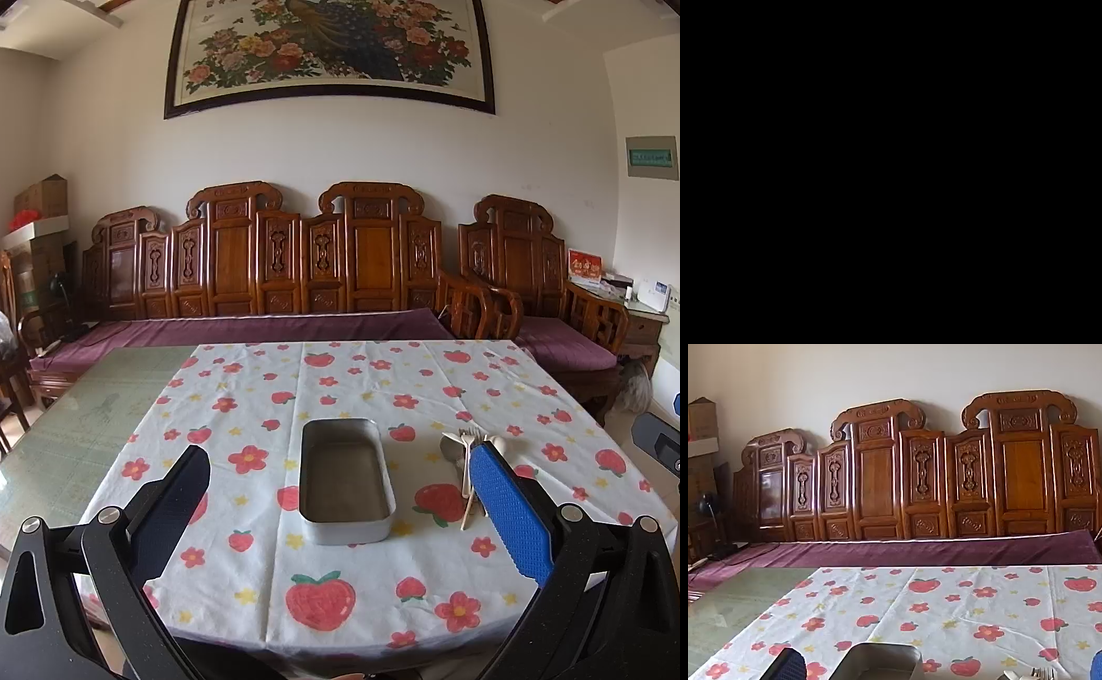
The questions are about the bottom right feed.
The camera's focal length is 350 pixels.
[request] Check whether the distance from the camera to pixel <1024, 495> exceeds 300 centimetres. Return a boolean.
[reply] False
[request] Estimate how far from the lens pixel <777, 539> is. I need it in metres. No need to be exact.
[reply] 2.00 metres
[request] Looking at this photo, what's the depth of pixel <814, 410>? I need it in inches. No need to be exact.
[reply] 75 inches
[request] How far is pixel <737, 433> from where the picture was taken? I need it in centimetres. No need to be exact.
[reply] 215 centimetres
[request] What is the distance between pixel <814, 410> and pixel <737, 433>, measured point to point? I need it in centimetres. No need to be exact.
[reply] 66 centimetres
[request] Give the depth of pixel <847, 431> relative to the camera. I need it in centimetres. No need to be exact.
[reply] 180 centimetres
